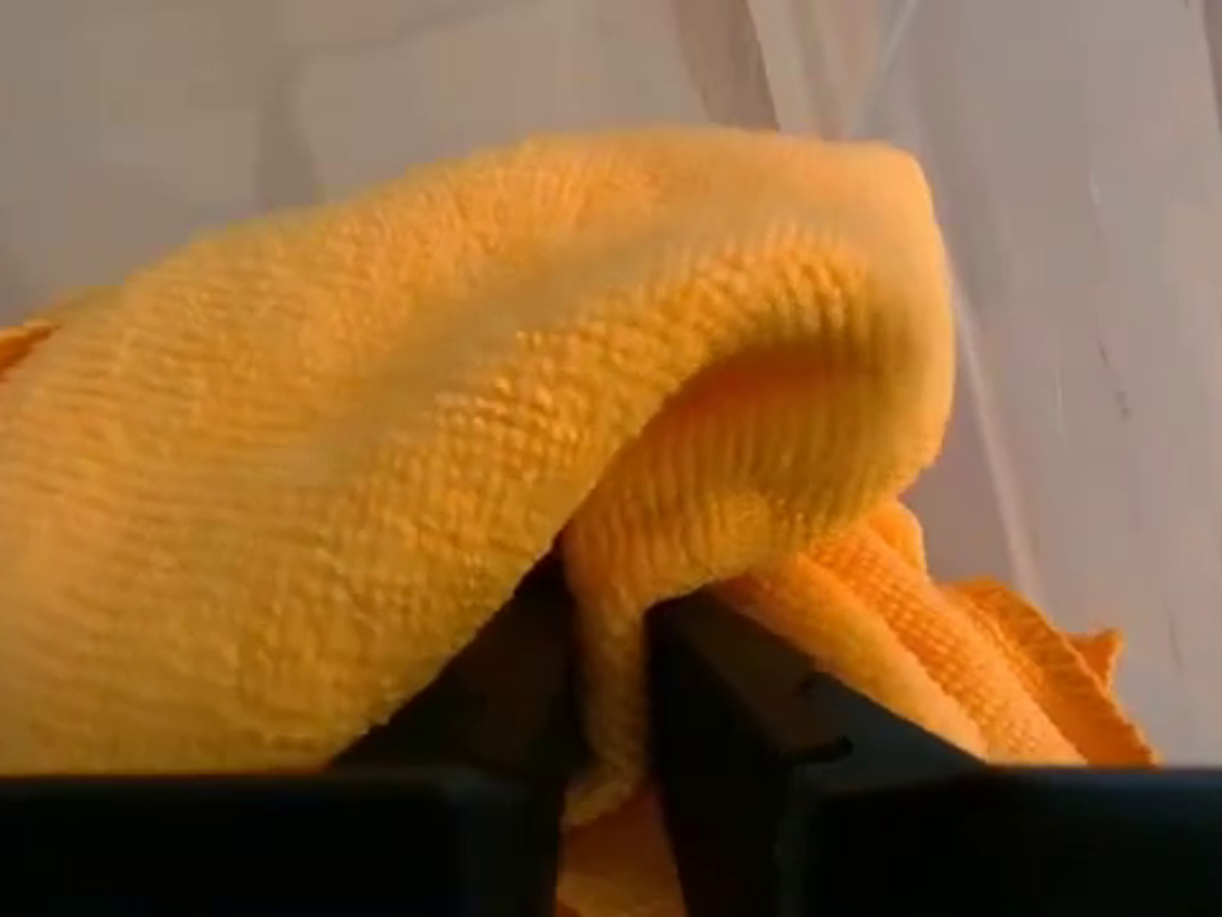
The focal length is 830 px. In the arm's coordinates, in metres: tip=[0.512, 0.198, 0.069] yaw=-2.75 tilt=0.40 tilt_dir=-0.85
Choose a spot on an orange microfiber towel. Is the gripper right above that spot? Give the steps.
Orange microfiber towel: at (339, 459)
Spot straight below the gripper: (627, 554)
Error right in the image ~ -0.023 m
Error up in the image ~ 0.018 m
Image right, in the arm's axes = (cos(yaw), sin(yaw)) = (cos(-2.75), sin(-2.75)) = (-0.924, -0.382)
Image up, in the arm's axes = (-sin(yaw), cos(yaw)) = (0.382, -0.924)
Move = error right * image right + error up * image up = -0.023 * (-0.924, -0.382) + 0.018 * (0.382, -0.924) = (0.028, -0.008) m
Target = tip + move = (0.512, 0.198) + (0.028, -0.008) = (0.540, 0.190) m
Distance to move = sqrt(0.028**2 + (-0.008)**2) = 0.029 m
Lined up (within 0.02 m)? 0.029 >= 0.02, so no
